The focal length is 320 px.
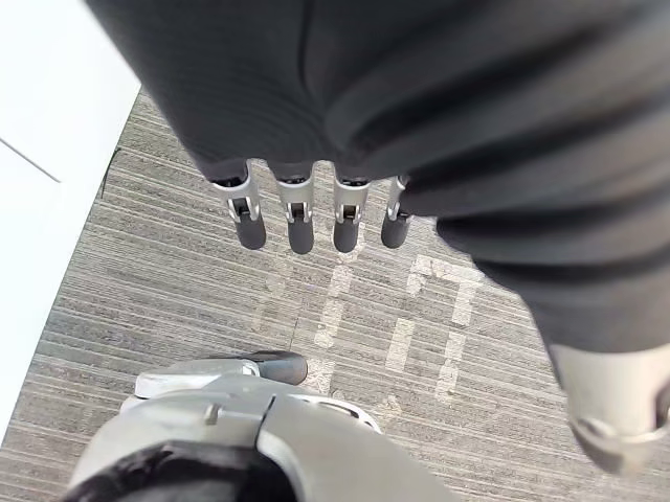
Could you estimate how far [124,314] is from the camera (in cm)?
56.7

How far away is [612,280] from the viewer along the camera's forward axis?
0.150ft

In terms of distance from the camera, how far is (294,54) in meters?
0.04

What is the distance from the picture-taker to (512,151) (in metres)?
0.04

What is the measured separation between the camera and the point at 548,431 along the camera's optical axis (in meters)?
0.67

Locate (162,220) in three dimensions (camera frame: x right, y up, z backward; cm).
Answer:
(-34.0, 7.6, -59.5)

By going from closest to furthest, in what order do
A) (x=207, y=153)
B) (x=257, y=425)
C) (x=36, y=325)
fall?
1. (x=207, y=153)
2. (x=257, y=425)
3. (x=36, y=325)

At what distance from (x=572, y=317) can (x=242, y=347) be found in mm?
608

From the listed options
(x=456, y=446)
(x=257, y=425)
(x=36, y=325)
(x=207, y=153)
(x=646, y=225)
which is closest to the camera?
(x=646, y=225)

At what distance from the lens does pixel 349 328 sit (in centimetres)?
63.6

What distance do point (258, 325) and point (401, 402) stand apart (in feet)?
1.05

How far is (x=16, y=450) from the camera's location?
525mm

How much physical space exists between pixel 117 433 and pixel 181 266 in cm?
56.4

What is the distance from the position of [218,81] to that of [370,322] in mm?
620

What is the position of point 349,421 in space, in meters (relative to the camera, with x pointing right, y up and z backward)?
(0.001, -0.048, -0.095)

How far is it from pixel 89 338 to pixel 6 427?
194 millimetres

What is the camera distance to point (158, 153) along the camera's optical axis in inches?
23.78

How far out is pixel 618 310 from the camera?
4.8 cm

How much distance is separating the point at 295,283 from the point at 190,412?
54.0 centimetres

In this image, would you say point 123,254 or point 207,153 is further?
point 123,254

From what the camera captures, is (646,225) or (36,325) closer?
(646,225)

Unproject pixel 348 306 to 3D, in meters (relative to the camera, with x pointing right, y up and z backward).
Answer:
(0.007, -0.093, -0.641)
